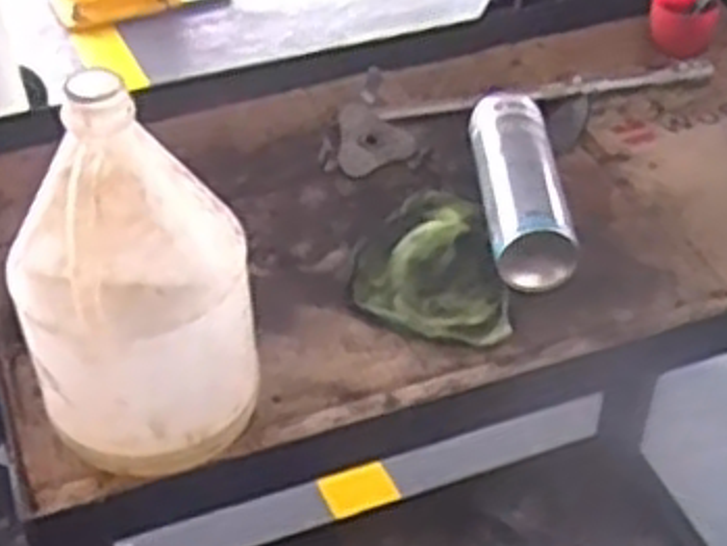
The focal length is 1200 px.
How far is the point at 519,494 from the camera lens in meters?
1.658

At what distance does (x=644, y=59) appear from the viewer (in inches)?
46.92

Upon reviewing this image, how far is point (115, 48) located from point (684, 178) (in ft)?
6.092

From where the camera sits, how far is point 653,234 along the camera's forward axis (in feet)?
3.266

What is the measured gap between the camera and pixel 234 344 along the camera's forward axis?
78.5 centimetres

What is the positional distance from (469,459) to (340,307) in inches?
31.82

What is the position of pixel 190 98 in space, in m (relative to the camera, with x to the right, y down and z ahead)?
(-0.160, -0.161, 1.122)

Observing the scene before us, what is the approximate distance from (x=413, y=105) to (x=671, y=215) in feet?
0.856

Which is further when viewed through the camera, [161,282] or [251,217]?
[251,217]

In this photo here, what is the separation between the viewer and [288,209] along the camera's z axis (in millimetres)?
1031

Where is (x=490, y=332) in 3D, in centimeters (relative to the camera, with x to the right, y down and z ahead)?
(9.7, 4.5, 91.3)

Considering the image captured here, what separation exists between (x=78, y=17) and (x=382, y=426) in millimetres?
2014

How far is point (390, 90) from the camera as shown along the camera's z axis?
1.144 m

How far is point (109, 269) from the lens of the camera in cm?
71.1

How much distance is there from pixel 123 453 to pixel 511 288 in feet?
1.077

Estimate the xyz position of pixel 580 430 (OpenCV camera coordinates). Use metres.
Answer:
(0.306, 0.222, 1.681)

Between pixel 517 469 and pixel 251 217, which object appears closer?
pixel 251 217

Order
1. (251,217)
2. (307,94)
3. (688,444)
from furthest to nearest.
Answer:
(688,444) > (307,94) > (251,217)

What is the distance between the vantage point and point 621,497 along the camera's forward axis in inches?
64.21

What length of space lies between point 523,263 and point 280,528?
84.7 cm

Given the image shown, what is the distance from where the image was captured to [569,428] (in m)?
1.678

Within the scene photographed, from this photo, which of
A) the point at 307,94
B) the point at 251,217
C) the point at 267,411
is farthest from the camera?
the point at 307,94

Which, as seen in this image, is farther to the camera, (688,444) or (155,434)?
(688,444)
